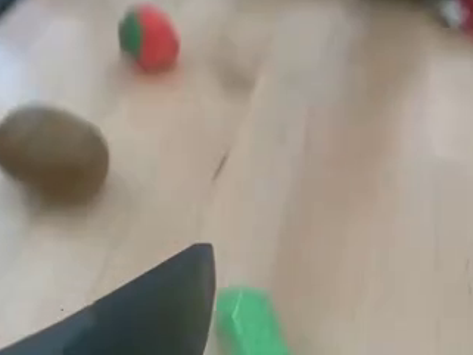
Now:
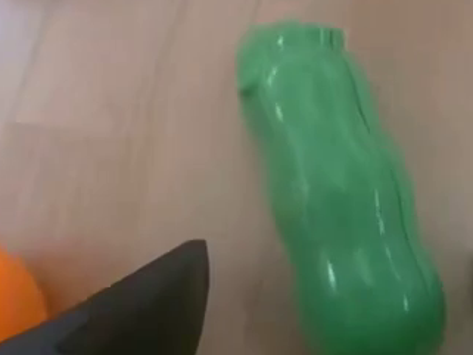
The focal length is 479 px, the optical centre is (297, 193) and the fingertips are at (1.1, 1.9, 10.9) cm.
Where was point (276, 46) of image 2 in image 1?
[238, 297]
